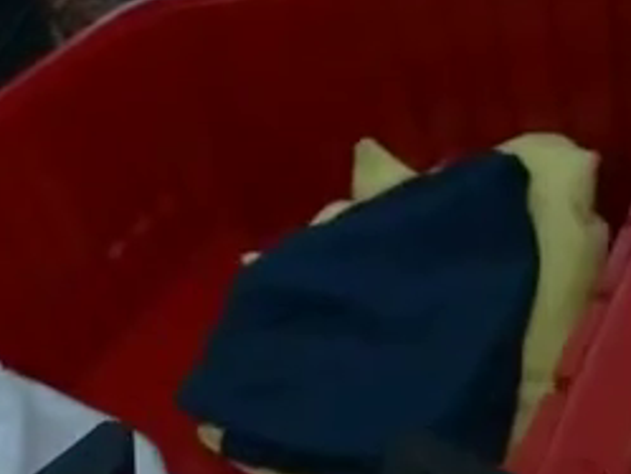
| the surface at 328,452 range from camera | 391mm |
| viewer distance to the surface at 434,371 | 405mm |
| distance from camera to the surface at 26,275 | 478mm |
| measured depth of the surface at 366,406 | 405mm |
